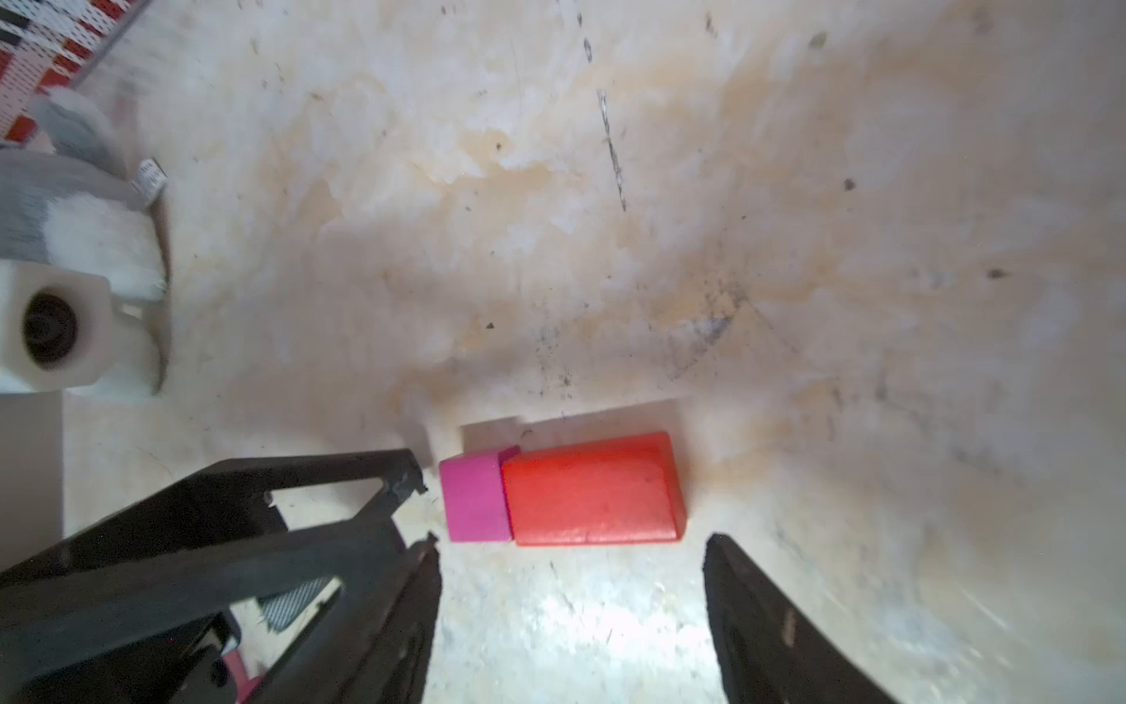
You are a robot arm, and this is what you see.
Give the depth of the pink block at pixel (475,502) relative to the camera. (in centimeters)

15.0 cm

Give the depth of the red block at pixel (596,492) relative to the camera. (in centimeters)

12.9 cm

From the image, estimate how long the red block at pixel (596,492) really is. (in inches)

2.4 in

